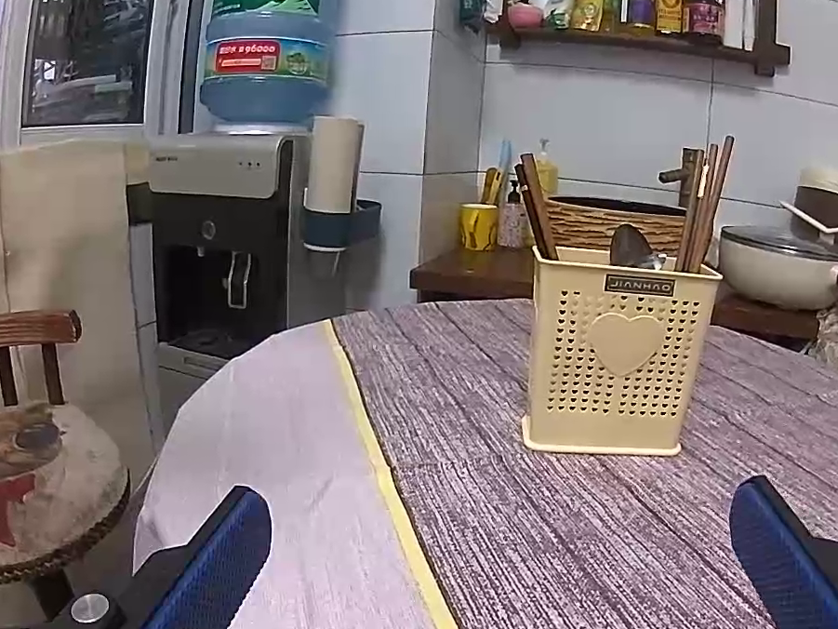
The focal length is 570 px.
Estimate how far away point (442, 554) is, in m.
0.32
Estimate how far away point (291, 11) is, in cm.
86.0
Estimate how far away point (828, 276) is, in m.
0.91
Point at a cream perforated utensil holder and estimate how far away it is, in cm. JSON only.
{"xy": [618, 338], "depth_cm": 41.9}
